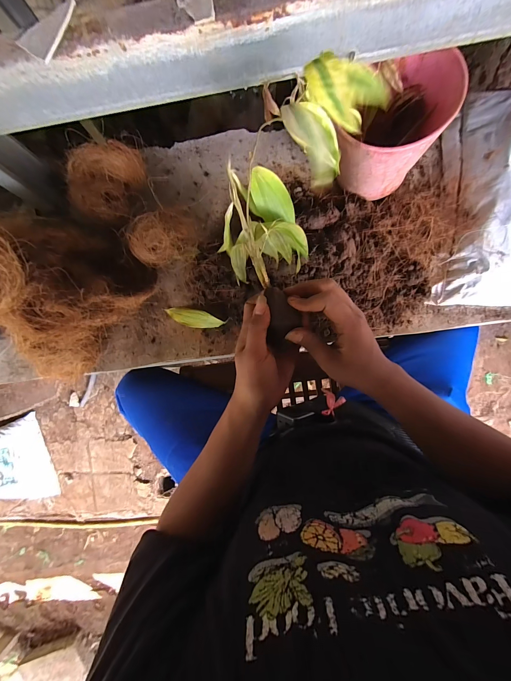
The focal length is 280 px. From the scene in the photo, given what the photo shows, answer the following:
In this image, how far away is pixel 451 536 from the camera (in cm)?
21.8

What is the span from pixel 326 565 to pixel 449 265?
0.461 m

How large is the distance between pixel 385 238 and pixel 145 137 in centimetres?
91.3

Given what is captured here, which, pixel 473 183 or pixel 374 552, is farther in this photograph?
pixel 473 183

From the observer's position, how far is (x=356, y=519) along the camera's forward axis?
272 millimetres

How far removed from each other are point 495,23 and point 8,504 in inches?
77.31

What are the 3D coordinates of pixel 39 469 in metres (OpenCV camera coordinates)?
(-0.934, 0.555, 1.215)

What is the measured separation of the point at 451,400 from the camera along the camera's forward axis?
504mm

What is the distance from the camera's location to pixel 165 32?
0.273 meters

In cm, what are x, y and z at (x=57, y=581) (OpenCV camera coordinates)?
(-105.7, 128.8, 150.3)

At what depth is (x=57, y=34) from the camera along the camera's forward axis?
0.276m

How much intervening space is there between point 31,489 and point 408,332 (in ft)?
5.142

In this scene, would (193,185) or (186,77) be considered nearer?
(186,77)

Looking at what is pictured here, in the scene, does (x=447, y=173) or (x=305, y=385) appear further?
(x=447, y=173)

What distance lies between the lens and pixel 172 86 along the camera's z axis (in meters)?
0.324

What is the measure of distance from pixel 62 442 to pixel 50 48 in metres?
1.304

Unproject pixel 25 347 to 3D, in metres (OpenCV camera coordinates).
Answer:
(-0.372, 0.012, 0.454)

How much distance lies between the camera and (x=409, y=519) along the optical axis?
9.62 inches

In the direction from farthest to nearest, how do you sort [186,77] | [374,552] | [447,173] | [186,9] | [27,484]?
[27,484]
[447,173]
[186,77]
[186,9]
[374,552]

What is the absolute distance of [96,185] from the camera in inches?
17.81

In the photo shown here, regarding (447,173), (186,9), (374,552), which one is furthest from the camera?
(447,173)

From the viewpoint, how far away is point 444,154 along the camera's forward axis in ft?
1.553

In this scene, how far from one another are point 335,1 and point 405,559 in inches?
19.17
